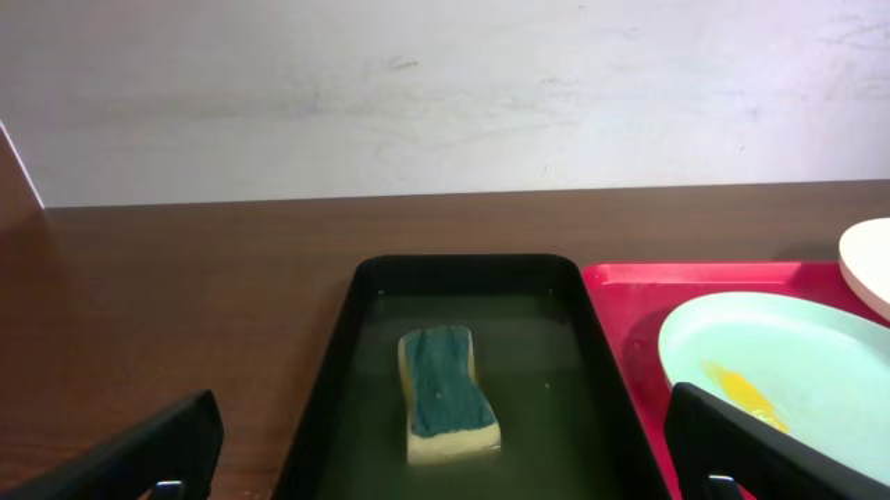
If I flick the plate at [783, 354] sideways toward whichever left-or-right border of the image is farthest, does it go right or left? Left
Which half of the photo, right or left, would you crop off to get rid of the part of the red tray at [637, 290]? Right
